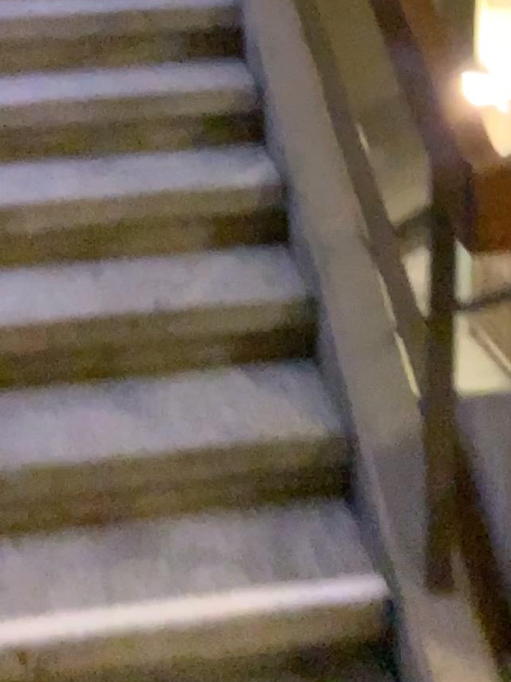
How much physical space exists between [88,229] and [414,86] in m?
1.21

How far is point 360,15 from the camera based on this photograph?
7.56 feet

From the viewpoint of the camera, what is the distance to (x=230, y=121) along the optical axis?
310cm

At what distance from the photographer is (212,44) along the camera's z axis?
330cm

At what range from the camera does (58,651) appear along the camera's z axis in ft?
6.97

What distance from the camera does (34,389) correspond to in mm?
2497

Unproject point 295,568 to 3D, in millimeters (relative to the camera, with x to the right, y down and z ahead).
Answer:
(71, 396, 2252)

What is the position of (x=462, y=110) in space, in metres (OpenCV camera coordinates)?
(0.28, -0.32, 1.73)

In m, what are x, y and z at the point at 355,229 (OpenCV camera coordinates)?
(0.19, -0.21, 2.41)

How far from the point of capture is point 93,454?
7.73 feet

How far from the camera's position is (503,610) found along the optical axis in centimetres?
229

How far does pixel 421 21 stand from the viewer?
1886mm

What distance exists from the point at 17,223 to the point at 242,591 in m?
1.04

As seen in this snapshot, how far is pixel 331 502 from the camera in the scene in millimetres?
2378
